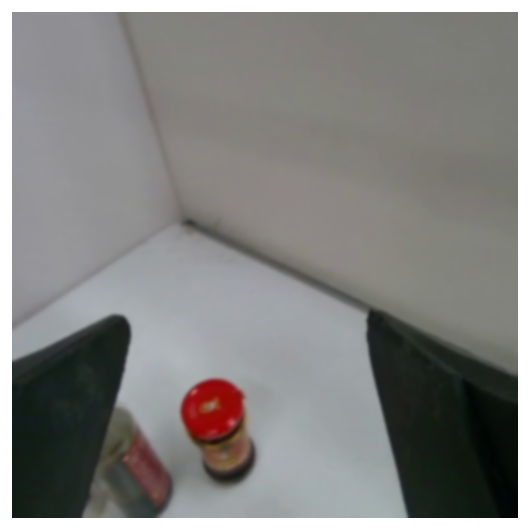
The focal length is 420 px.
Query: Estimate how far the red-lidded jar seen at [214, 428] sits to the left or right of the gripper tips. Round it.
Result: left: 4 centimeters
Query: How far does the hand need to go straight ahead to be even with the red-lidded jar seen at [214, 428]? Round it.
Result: 6 centimeters
